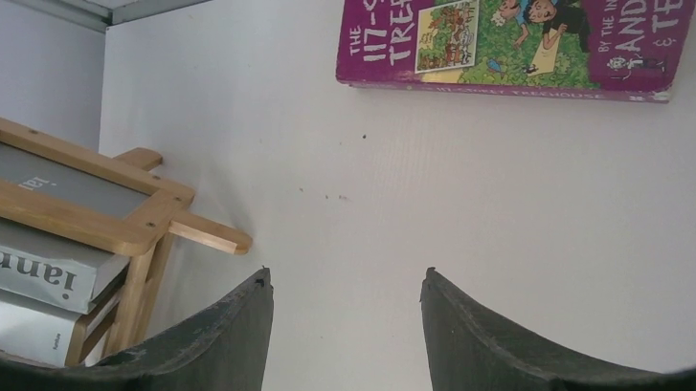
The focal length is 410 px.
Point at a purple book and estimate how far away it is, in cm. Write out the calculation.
Pixel: (544, 48)
Edges: (338, 51), (681, 51)
Size in pixels = 681 - 338 = 343 px
Real size ≈ 19.3 cm
Depth = focal length * real size / size in pixels = 410 * 19.3 / 343 = 23.1 cm
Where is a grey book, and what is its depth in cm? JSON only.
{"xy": [0, 253], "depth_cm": 27.2}
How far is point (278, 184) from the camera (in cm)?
36.3
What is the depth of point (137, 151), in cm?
46.0
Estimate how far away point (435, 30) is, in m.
0.246
